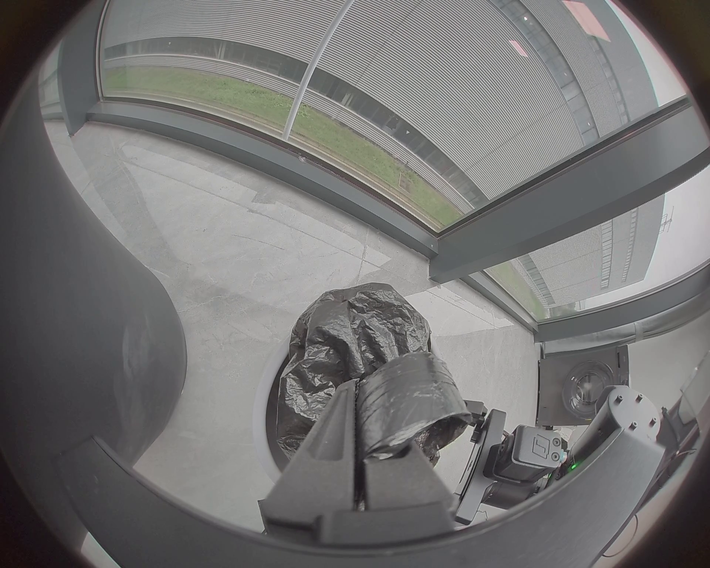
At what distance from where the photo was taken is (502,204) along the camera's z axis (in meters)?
0.437

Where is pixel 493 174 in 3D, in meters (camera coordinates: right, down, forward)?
(0.366, -0.290, 0.392)

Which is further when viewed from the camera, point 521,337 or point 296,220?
point 521,337

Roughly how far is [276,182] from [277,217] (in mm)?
111

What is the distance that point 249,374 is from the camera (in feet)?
1.012

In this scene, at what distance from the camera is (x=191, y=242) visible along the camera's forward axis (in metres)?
0.306

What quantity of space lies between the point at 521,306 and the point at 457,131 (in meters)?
1.221

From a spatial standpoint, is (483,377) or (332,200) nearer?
(332,200)

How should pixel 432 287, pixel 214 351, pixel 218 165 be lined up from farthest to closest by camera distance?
pixel 432 287 > pixel 218 165 > pixel 214 351

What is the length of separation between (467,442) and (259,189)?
1.126 metres

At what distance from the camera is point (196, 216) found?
1.046 ft

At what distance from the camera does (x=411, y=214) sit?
58.4cm

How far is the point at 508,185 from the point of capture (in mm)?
404

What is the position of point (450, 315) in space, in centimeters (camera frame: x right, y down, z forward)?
(34.6, 11.1, 64.5)

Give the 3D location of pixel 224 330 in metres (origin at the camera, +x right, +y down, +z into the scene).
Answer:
(-0.242, 0.086, 0.306)

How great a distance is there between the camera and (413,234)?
57.5 cm

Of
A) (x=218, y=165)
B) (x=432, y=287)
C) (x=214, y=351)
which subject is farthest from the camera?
(x=432, y=287)

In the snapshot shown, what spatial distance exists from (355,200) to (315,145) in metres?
0.184

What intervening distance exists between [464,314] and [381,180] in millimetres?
585

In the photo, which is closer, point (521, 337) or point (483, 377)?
point (483, 377)

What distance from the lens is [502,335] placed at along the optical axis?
86.6cm

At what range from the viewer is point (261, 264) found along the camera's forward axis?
374 millimetres

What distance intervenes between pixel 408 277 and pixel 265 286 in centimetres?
40.5
